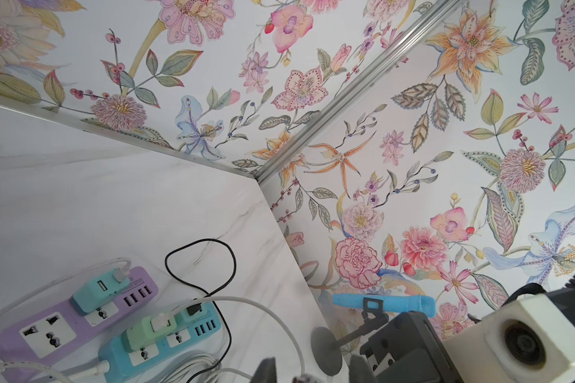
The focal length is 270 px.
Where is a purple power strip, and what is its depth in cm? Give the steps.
Position in the image: (43, 338)
Edges: (62, 301), (83, 345)
Size in the image = sqrt((83 - 62)^2 + (345 - 301)^2) = 49 px
Real size: about 5.1 cm
Depth = focal length * real size / size in the image = 270 * 5.1 / 49 = 28.1 cm
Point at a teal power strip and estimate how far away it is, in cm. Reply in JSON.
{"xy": [201, 315], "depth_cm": 37.4}
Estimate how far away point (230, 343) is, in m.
0.463
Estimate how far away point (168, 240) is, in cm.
48.8
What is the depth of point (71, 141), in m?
0.439
